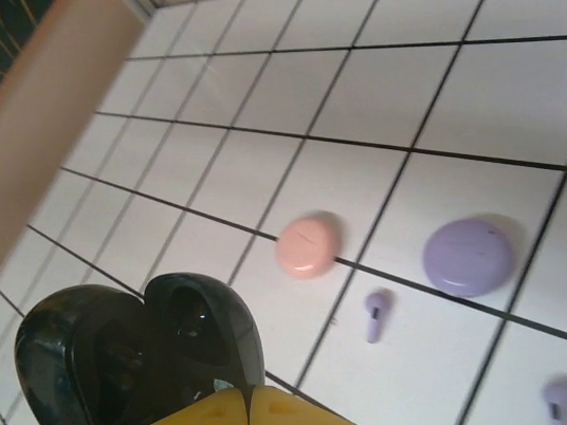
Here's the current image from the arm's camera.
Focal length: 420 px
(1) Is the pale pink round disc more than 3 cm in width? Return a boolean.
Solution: true
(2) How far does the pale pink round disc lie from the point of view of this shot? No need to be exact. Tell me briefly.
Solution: About 31 cm.
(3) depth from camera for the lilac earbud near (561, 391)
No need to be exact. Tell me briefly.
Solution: About 21 cm from the camera.
